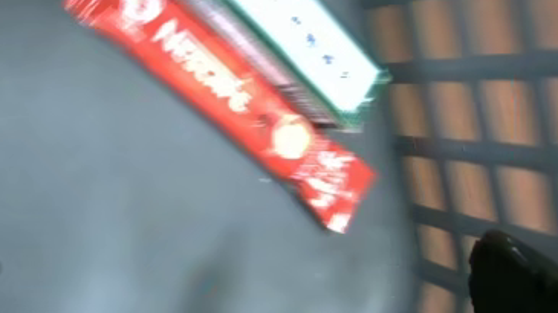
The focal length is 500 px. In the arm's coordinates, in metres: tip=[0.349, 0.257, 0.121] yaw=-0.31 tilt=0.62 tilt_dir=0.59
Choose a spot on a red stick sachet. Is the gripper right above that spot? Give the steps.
Red stick sachet: pixel (233, 92)
Going straight down, the gripper lands at: (104, 176)
Gap right in the image ≈ 0.049 m
Gap up in the image ≈ 0.033 m
Image right, in the arm's axes = (cos(yaw), sin(yaw)) = (cos(-0.31), sin(-0.31)) = (0.952, -0.305)
Image up, in the arm's axes = (-sin(yaw), cos(yaw)) = (0.305, 0.952)
Move = gap right * image right + gap up * image up = 0.049 * (0.952, -0.305) + 0.033 * (0.305, 0.952) = (0.057, 0.016) m
New position = tip + move = (0.349, 0.257) + (0.057, 0.016) = (0.406, 0.273) m
Distance to move = sqrt(0.057^2 + 0.016^2) = 0.059 m
Lined up (within 0.02 m)? 0.059 >= 0.02, so no
